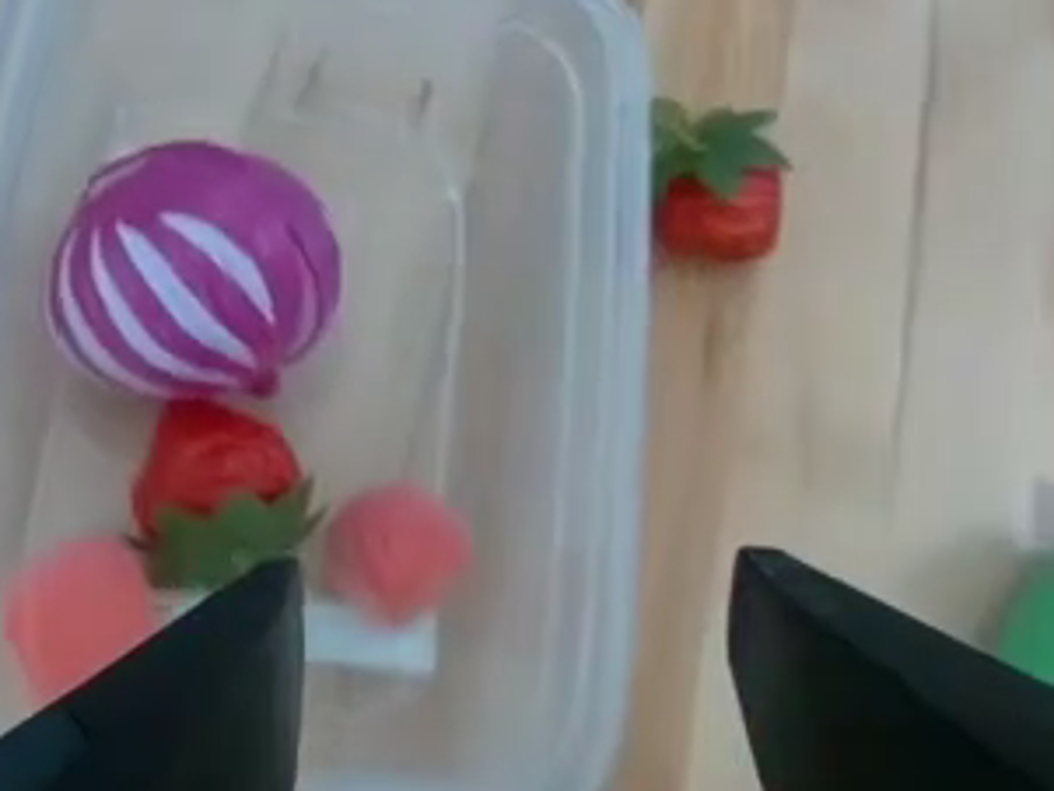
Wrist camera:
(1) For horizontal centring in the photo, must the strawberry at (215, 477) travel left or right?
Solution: right
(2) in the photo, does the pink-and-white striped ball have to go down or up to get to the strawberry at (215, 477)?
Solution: down
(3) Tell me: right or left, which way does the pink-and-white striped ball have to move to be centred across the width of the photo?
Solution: right
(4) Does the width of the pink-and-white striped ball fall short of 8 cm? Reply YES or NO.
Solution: YES
